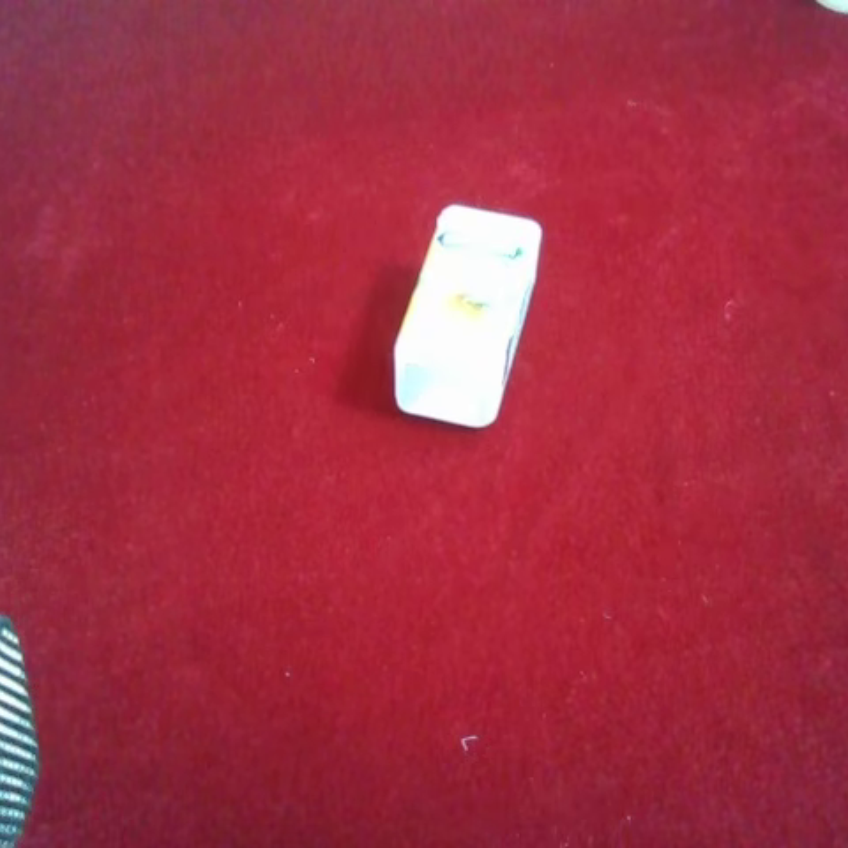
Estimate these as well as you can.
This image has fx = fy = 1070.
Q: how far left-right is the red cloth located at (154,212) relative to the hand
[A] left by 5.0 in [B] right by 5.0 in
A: [A] left by 5.0 in
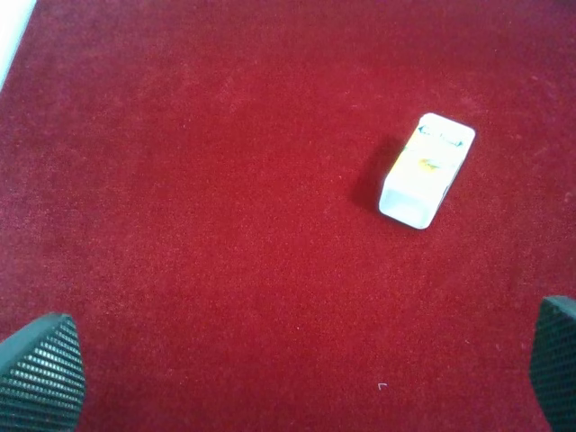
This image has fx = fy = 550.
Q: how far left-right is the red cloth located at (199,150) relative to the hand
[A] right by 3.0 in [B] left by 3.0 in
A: [B] left by 3.0 in
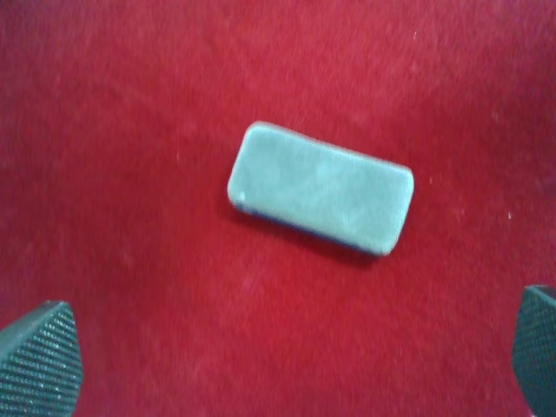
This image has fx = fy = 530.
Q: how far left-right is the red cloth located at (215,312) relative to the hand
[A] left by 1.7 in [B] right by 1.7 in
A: [A] left by 1.7 in
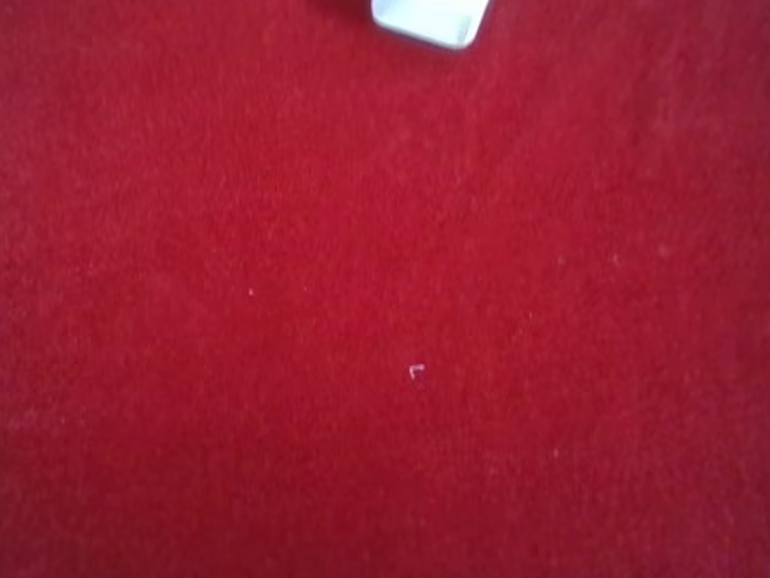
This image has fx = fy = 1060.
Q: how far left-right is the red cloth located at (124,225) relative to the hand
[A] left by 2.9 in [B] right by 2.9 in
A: [A] left by 2.9 in
